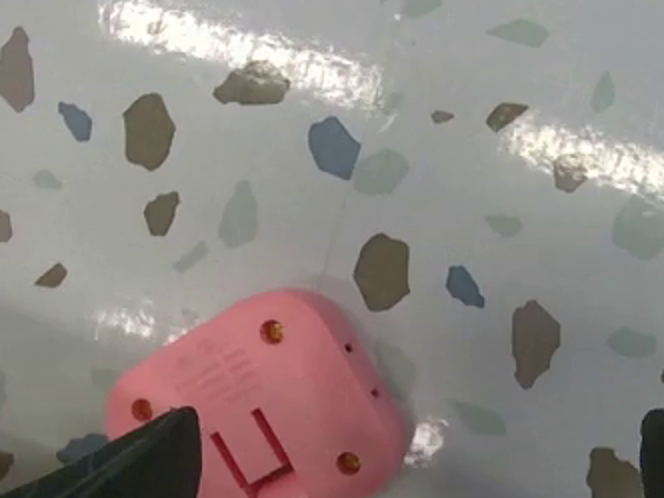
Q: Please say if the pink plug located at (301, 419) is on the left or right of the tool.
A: left
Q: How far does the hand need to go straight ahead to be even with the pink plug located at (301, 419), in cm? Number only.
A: 2.2
